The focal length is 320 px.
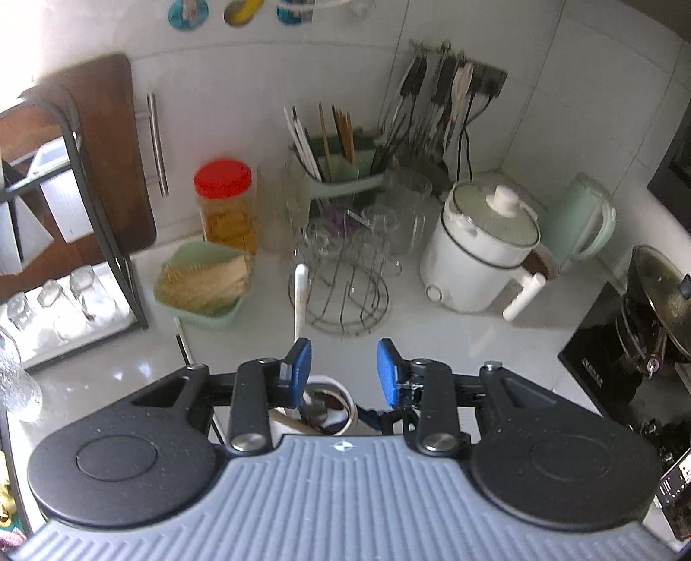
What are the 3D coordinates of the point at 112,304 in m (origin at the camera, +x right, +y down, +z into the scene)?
(-0.382, 0.053, 0.433)

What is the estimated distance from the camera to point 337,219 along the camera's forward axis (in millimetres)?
474

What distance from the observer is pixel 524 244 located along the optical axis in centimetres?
44.7

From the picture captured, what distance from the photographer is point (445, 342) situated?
0.525 metres

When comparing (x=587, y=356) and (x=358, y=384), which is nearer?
(x=358, y=384)

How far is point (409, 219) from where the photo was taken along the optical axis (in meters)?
0.546

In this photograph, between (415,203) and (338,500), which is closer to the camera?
(338,500)

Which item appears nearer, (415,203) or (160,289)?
(160,289)

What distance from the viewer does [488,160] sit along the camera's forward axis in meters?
0.975

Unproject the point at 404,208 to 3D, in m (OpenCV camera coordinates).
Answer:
(0.102, -0.109, 0.545)

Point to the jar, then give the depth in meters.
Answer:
(332, 406), 0.285 meters

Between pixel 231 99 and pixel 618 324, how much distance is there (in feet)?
3.024

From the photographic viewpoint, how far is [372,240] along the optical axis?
20.69 inches

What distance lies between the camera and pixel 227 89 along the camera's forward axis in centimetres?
41.5

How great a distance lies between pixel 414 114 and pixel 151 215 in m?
0.513

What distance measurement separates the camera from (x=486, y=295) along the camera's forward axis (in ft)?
1.756

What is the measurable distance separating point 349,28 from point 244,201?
346 mm

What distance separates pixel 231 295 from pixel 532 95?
107.6 cm
